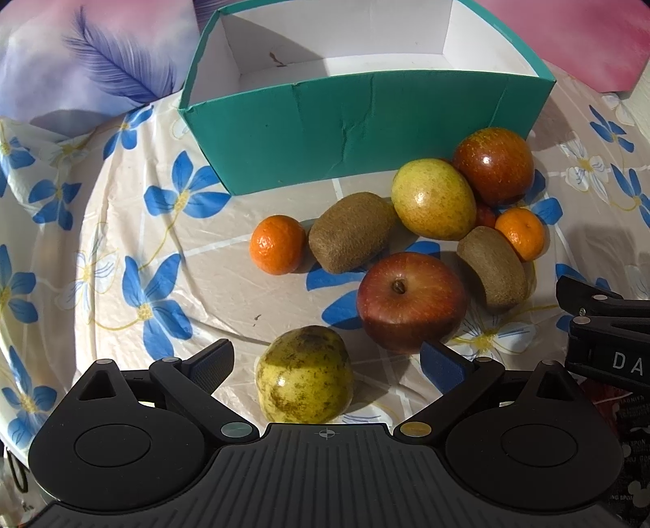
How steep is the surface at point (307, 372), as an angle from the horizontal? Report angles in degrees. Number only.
7
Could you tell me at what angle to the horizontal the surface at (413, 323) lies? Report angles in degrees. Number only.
29
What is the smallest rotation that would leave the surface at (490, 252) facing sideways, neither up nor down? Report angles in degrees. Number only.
81
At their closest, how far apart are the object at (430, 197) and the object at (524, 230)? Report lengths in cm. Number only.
2.7
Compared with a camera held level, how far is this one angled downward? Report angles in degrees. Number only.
69
